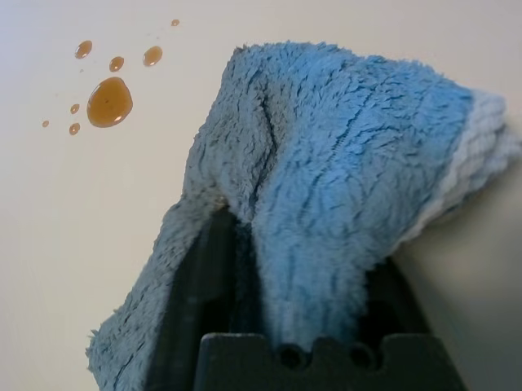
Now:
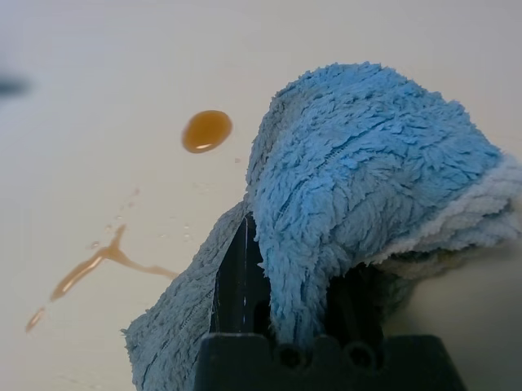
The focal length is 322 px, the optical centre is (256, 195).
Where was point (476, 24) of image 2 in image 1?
out of view
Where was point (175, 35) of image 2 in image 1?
out of view
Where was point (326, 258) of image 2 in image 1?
moved
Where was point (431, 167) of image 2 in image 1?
moved
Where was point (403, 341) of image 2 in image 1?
on the gripper
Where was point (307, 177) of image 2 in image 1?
moved
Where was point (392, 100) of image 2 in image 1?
moved
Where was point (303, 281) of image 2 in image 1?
moved
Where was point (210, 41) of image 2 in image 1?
out of view
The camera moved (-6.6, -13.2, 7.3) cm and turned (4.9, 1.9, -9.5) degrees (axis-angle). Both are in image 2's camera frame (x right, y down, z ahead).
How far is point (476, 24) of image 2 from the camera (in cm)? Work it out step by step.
Match in image 1: out of view, so can't triangulate
Depth by eye ~ 14.6 cm
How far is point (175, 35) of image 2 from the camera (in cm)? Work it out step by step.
Match in image 1: out of view, so can't triangulate
Depth by eye ~ 21.8 cm
